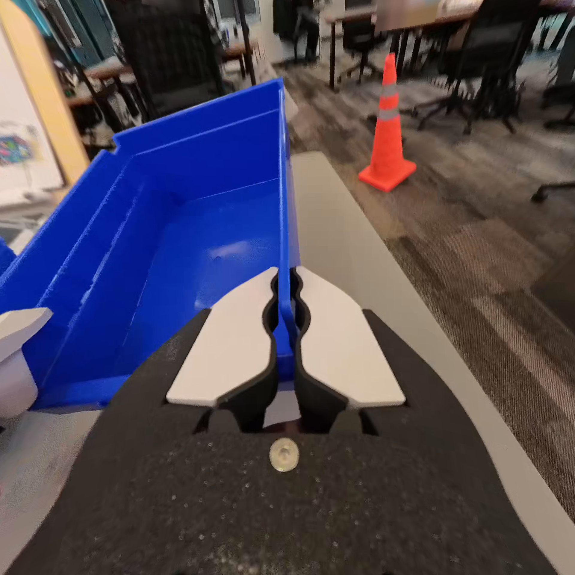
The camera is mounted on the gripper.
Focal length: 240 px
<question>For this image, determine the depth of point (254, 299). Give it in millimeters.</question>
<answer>about 99 millimeters</answer>
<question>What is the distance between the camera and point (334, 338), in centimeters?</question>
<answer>about 8.2 centimeters</answer>
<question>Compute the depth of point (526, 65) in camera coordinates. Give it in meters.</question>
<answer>about 3.177 meters</answer>
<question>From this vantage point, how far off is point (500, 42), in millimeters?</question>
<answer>about 1842 millimeters</answer>
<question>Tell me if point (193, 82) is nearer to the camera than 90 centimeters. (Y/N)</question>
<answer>N</answer>
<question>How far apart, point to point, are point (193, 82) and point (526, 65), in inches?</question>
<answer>about 174.2 inches</answer>
